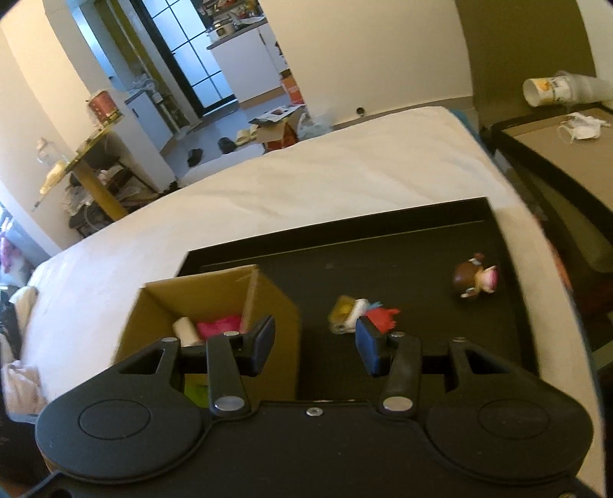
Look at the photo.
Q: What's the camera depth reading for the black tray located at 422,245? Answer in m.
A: About 0.282 m.
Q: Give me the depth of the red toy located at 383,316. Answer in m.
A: About 0.228 m.
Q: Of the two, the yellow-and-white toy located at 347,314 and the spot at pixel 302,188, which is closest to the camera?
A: The yellow-and-white toy located at 347,314.
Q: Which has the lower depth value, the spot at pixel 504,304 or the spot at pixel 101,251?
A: The spot at pixel 504,304.
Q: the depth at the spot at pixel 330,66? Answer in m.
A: About 1.132 m.
